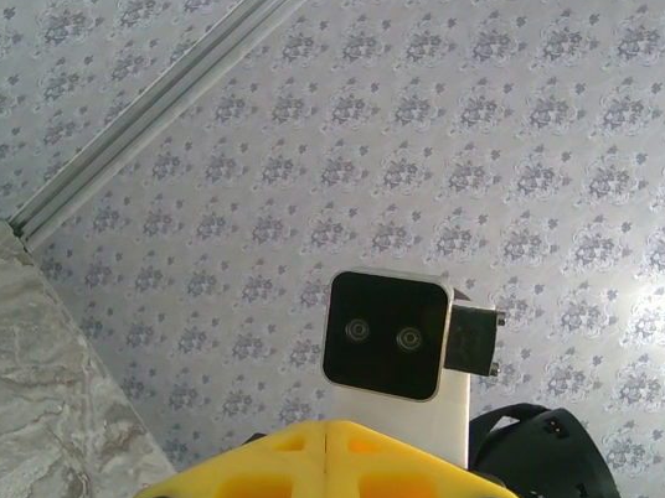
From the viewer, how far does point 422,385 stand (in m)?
0.14

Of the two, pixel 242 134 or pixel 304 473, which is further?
pixel 242 134

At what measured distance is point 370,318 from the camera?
14.1 centimetres

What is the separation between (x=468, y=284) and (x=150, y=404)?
0.48m

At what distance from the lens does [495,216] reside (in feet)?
2.08

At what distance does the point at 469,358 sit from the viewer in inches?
6.25

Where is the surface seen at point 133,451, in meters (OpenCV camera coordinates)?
(-0.256, 0.261, 0.602)

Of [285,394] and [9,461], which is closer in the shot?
[9,461]

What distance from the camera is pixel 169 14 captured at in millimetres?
591

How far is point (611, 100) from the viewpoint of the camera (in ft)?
2.02

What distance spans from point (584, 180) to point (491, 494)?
2.094 feet

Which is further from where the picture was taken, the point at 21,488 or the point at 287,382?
the point at 287,382

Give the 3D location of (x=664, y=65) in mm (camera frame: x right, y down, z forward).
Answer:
(399, -221, 607)

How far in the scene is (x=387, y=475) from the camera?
0.07 meters

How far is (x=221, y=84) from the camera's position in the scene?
0.69 metres

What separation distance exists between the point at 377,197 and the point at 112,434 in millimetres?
457

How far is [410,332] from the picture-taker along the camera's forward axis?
0.455 ft

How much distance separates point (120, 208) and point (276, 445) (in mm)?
713

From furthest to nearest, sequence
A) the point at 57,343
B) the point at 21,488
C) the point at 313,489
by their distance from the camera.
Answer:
the point at 57,343
the point at 21,488
the point at 313,489

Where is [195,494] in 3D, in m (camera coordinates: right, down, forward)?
(-0.018, 0.033, 0.063)

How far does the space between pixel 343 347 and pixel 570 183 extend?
57.2cm

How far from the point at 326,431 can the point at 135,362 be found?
69.5 cm

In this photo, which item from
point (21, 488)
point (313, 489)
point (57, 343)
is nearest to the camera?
point (313, 489)
